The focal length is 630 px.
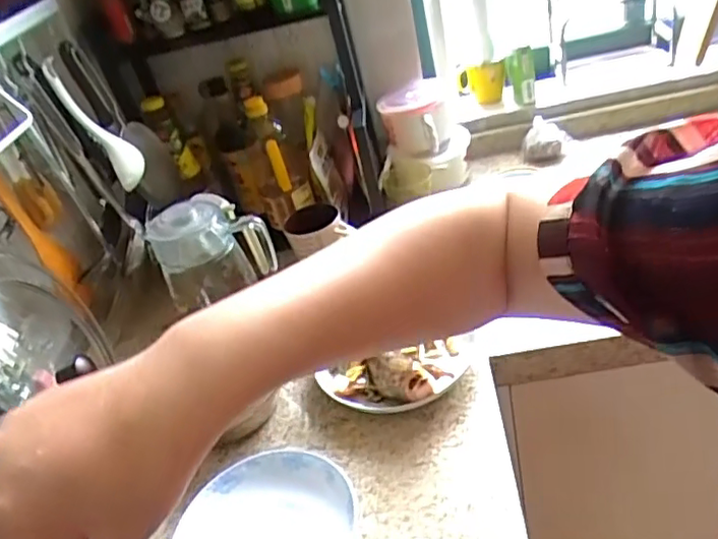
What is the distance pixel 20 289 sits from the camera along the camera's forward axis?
791 mm

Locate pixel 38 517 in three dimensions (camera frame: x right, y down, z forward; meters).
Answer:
(-0.117, 0.091, 0.235)

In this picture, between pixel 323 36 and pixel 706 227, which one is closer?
pixel 706 227

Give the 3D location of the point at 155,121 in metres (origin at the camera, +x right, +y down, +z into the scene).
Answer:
(-0.335, -0.243, 1.074)

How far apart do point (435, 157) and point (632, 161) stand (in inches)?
34.16

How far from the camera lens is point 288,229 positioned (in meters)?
0.97

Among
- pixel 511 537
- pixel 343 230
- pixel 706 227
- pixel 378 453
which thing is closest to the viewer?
pixel 706 227

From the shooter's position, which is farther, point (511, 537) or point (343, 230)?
point (343, 230)

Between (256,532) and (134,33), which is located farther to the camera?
(134,33)

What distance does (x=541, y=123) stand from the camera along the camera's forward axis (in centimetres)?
125.5

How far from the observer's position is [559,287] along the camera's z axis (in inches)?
12.15

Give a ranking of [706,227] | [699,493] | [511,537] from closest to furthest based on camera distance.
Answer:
[706,227] < [511,537] < [699,493]

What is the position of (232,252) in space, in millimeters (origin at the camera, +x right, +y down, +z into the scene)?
(-185, -24, 940)

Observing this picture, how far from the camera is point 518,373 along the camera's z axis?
0.85 meters

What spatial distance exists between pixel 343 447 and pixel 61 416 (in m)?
0.55

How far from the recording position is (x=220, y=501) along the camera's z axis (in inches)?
27.85

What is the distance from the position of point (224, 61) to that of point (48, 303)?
607 millimetres

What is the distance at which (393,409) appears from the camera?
75.9 cm

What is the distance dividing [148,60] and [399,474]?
0.84m

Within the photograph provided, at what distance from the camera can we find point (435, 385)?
0.79m

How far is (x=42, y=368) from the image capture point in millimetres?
795

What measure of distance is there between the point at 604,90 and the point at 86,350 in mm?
1151

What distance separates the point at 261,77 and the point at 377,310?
39.21 inches
